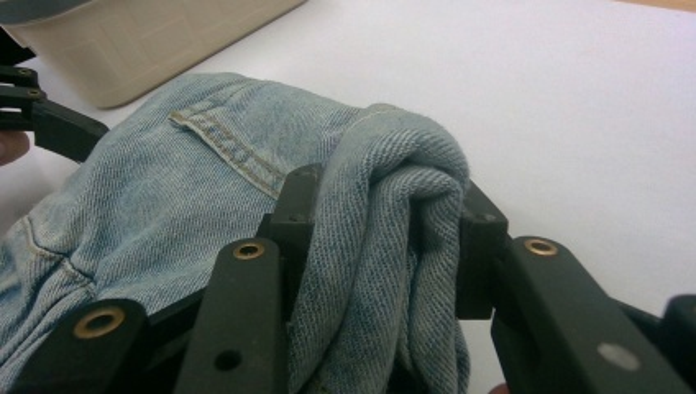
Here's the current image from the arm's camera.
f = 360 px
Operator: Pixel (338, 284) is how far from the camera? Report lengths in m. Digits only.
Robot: 0.074
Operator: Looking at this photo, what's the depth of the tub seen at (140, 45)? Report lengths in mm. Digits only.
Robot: 275
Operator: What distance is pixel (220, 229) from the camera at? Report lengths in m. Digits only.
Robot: 0.117
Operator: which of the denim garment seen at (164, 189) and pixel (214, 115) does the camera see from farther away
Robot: pixel (214, 115)
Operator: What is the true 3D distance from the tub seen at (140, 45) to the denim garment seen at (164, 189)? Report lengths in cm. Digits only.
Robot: 21.6
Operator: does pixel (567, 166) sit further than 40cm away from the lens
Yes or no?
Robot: No.
